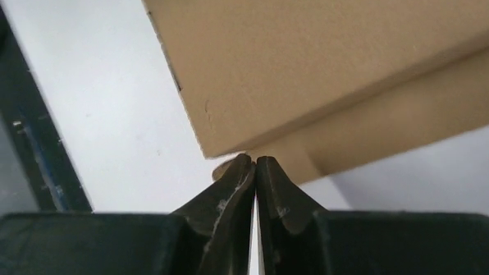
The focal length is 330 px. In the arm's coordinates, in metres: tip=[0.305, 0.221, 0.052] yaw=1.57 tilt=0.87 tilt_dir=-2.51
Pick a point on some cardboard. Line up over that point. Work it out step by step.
Cardboard: at (478, 91)
Spot straight below the gripper: (298, 142)
Error right in the picture ~ 0.080 m
Error up in the picture ~ 0.034 m
Picture right, in the arm's axes = (cos(yaw), sin(yaw)) = (cos(1.57), sin(1.57)) = (0.001, 1.000)
Picture up, in the arm's axes = (-sin(yaw), cos(yaw)) = (-1.000, 0.001)
Move = error right * picture right + error up * picture up = 0.080 * (0.001, 1.000) + 0.034 * (-1.000, 0.001) = (-0.034, 0.080) m
New position = tip + move = (0.305, 0.221) + (-0.034, 0.080) = (0.271, 0.301) m
Distance to move = sqrt((-0.034)**2 + 0.080**2) = 0.087 m
Already lined up (within 0.02 m)? 0.087 >= 0.02, so no
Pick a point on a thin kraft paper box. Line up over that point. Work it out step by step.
Thin kraft paper box: at (285, 25)
Spot straight below the gripper: (298, 142)
Error right in the picture ~ 0.008 m, after correcting for the viewing angle (in raw pixels, the point is left of the landing spot)
Error up in the picture ~ 0.060 m
Picture right, in the arm's axes = (cos(yaw), sin(yaw)) = (cos(1.57), sin(1.57)) = (0.001, 1.000)
Picture up, in the arm's axes = (-sin(yaw), cos(yaw)) = (-1.000, 0.001)
Move = error right * picture right + error up * picture up = 0.008 * (0.001, 1.000) + 0.060 * (-1.000, 0.001) = (-0.060, 0.008) m
New position = tip + move = (0.305, 0.221) + (-0.060, 0.008) = (0.245, 0.229) m
Distance to move = sqrt((-0.060)**2 + 0.008**2) = 0.061 m
Already lined up (within 0.02 m)? 0.061 >= 0.02, so no
